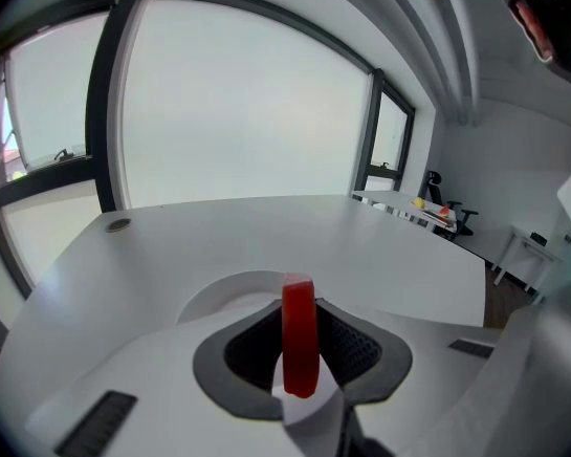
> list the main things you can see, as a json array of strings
["gripper", "red block-like object", "white table", "round white plate-like object", "windows", "office chair", "desk in the background"]
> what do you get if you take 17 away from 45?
45 minus 17 is 28.
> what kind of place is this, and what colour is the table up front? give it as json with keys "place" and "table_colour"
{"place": "indoor room with large windows", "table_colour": "white"}
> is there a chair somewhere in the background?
yes, there's a black office chair in the background on the right.
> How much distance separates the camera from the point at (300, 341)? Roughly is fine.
The depth is 7 centimeters.
